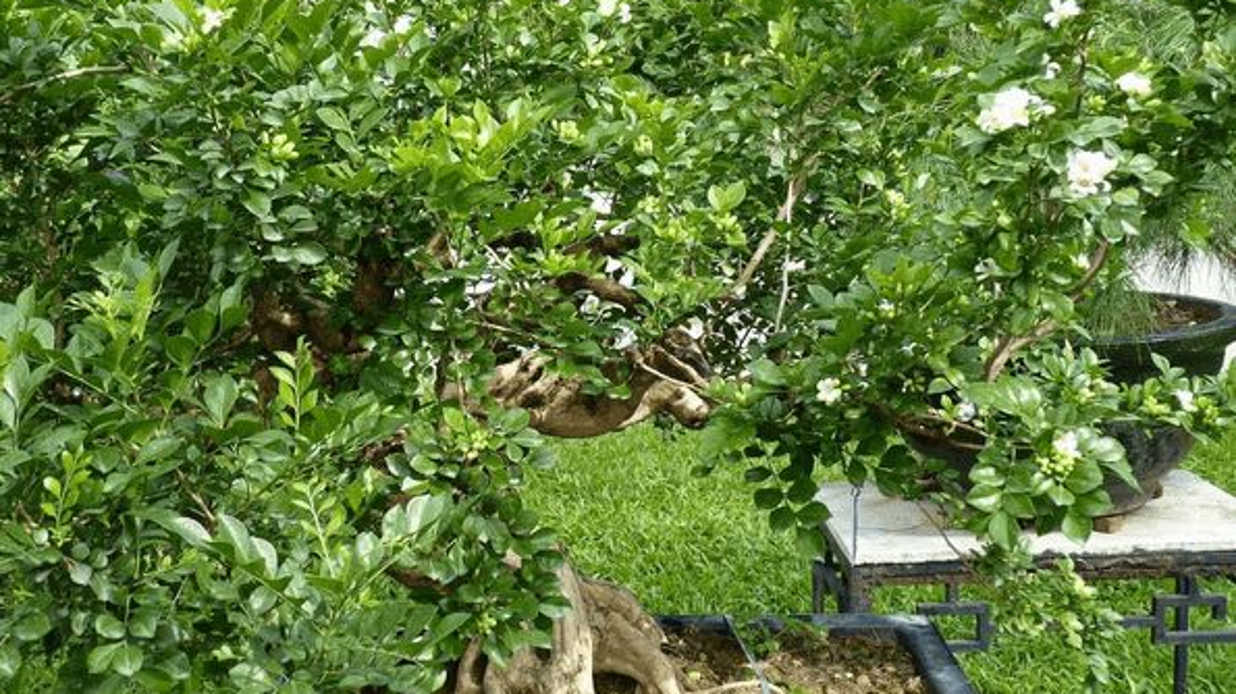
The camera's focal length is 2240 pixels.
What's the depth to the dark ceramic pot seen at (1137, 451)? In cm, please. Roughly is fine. 226cm.
